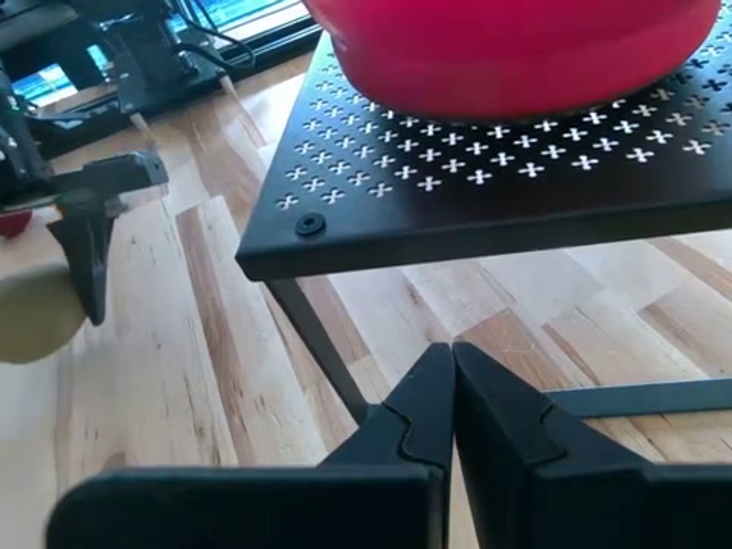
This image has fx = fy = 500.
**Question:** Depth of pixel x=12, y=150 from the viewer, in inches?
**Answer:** 11.6 inches from the camera.

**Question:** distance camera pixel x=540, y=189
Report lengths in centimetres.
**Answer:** That's 14.1 centimetres.

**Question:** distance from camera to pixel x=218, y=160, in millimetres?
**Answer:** Looks like 487 millimetres.

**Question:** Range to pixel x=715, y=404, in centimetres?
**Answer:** That's 20.9 centimetres.

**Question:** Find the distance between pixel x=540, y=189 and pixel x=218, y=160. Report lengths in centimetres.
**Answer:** The distance is about 40.4 centimetres.

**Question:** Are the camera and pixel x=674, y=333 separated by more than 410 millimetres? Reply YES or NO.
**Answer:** NO.

